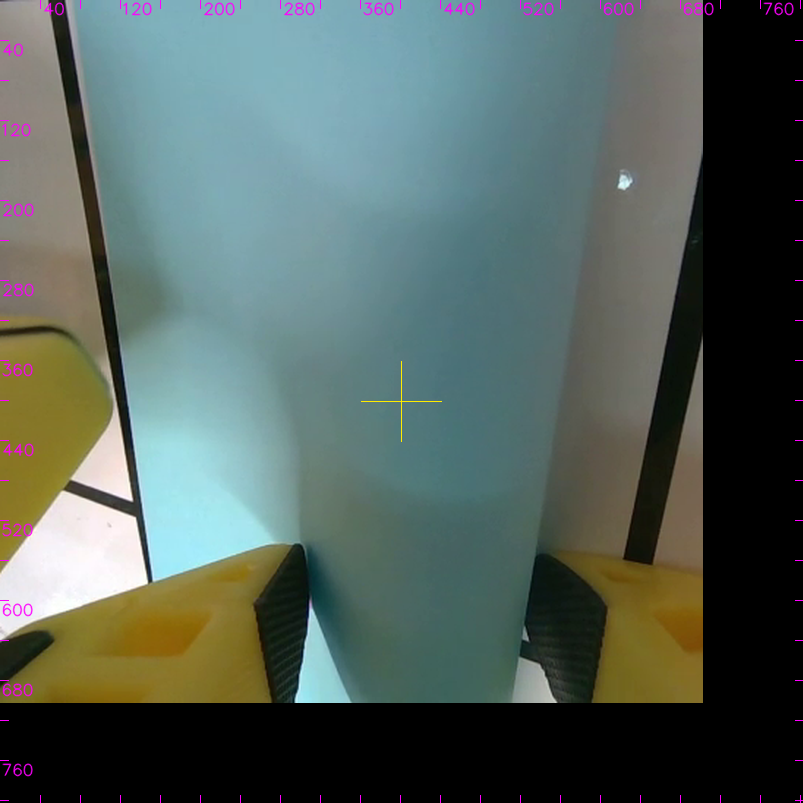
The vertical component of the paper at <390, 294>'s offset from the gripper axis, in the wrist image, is five centimetres up.
